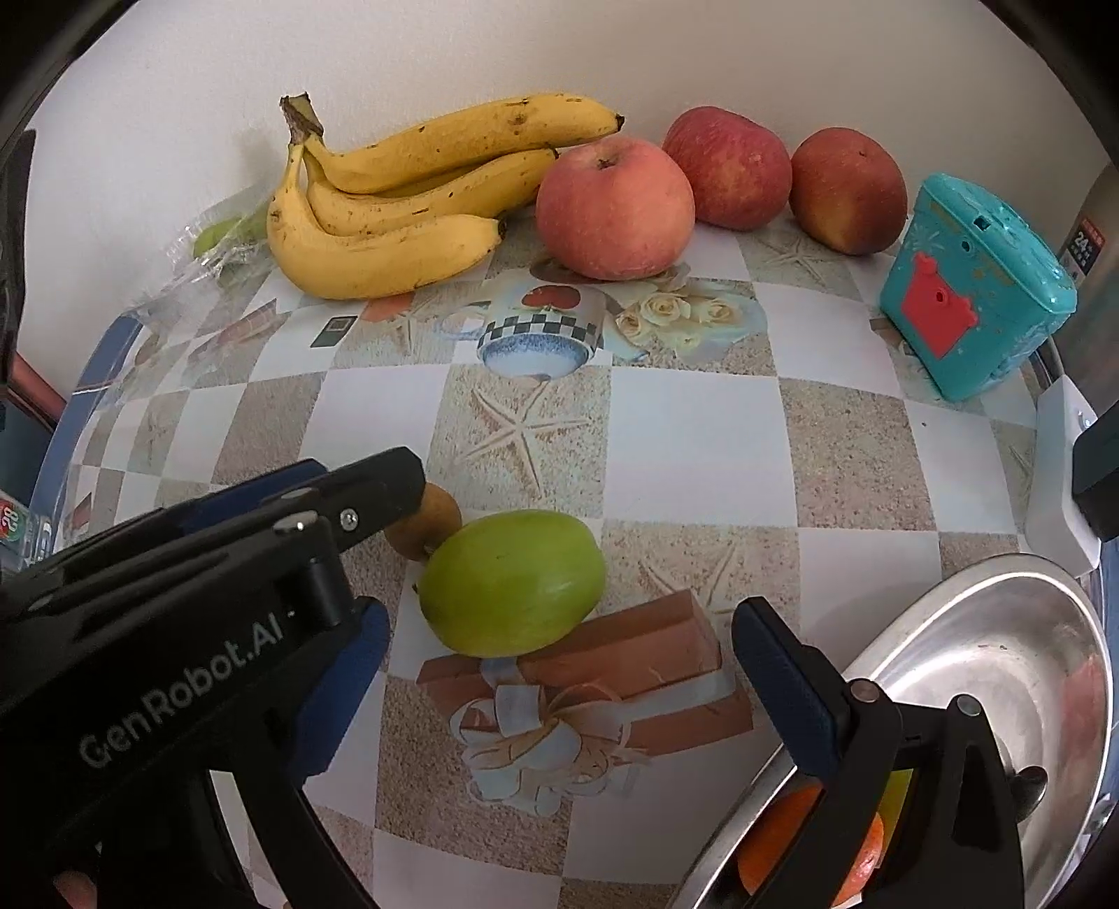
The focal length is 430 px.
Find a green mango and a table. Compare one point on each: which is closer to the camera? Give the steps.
Green mango: pixel (515, 581), depth ≈ 9.9 cm
Table: pixel (693, 448), depth ≈ 14.3 cm
Comparison: 9.9 < 14.3
Closer: green mango
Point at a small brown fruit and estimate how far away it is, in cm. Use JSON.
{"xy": [434, 521], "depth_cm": 13.0}
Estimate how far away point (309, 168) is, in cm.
18.4
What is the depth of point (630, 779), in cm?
10.4
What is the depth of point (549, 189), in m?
0.153
